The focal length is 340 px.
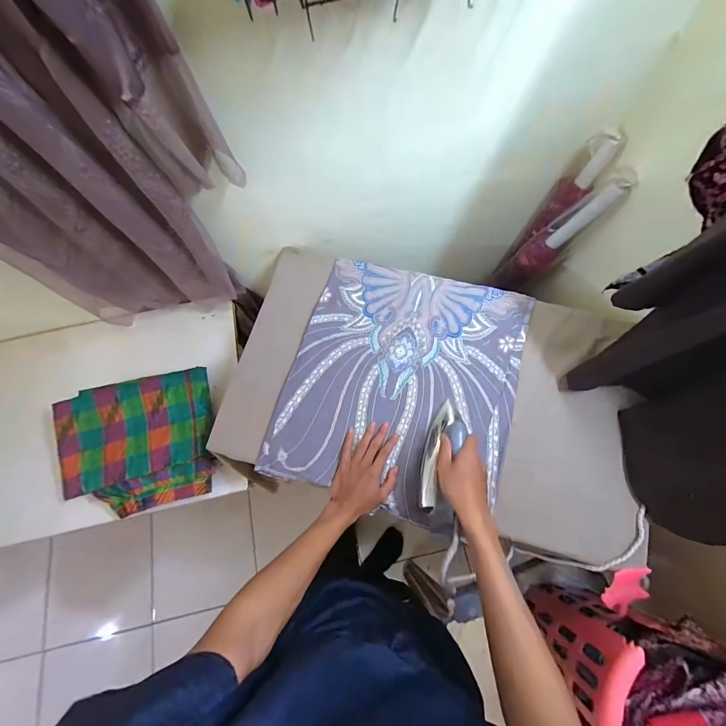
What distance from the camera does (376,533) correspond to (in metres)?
1.298

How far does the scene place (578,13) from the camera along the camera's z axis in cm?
56.8

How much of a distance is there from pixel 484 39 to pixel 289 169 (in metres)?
0.355

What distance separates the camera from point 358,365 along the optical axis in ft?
2.226

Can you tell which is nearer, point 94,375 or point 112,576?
point 94,375

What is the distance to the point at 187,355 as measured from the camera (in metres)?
0.870

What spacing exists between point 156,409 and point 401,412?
1.731 feet

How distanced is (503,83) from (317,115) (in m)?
0.366

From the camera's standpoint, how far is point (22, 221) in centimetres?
54.7

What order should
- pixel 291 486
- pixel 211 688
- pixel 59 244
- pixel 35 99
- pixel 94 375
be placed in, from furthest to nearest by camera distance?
pixel 291 486 > pixel 94 375 > pixel 59 244 > pixel 35 99 > pixel 211 688

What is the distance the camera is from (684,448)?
53.9 cm

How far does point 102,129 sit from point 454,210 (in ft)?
2.200

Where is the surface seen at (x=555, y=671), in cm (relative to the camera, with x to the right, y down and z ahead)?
(19.5, 31.4, 33.5)

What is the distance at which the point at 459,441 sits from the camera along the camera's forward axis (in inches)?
20.91

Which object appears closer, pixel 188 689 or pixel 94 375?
pixel 188 689

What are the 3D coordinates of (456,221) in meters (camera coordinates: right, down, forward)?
(0.231, -0.346, 0.836)

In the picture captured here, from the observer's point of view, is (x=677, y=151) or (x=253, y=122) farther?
(x=677, y=151)

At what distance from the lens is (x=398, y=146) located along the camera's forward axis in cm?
68.3

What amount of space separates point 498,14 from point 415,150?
0.251 m

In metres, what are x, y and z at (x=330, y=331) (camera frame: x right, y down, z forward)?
(-0.066, -0.062, 0.699)

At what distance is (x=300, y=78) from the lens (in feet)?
1.662

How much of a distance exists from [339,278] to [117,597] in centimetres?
185.7

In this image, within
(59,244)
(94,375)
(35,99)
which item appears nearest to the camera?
(35,99)
